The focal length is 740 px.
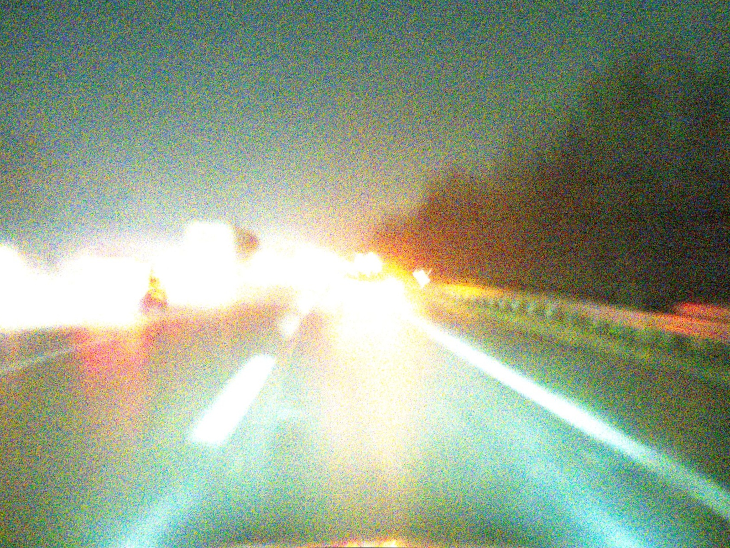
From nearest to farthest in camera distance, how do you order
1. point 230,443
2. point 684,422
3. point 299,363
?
point 230,443 → point 684,422 → point 299,363

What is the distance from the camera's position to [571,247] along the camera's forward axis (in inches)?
1218

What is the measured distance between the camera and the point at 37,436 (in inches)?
268

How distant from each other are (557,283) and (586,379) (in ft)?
70.4

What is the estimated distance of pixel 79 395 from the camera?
8823 millimetres

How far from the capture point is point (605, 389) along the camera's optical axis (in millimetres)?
9710

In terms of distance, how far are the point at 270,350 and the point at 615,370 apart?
628 centimetres

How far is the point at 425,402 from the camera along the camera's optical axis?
862 centimetres

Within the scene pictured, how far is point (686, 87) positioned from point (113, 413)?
1755 centimetres

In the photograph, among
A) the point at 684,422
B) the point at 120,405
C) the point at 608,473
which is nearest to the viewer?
the point at 608,473

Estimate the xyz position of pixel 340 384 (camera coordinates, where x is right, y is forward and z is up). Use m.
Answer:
(-0.33, 9.74, -1.39)

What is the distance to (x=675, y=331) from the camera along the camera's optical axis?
47.1ft

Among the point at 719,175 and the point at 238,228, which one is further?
the point at 238,228

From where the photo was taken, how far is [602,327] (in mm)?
18314

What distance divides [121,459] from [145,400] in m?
2.54

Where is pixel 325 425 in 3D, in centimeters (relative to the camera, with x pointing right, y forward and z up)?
(-39, 732, -143)

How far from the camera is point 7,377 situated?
33.7 ft

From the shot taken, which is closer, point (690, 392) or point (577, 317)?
point (690, 392)

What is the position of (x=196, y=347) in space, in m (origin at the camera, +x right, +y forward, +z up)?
(-3.34, 14.65, -1.39)

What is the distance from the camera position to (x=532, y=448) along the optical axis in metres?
6.42

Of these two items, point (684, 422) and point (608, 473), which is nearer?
point (608, 473)

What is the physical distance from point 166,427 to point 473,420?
3080 mm

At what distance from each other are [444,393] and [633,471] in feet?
11.5
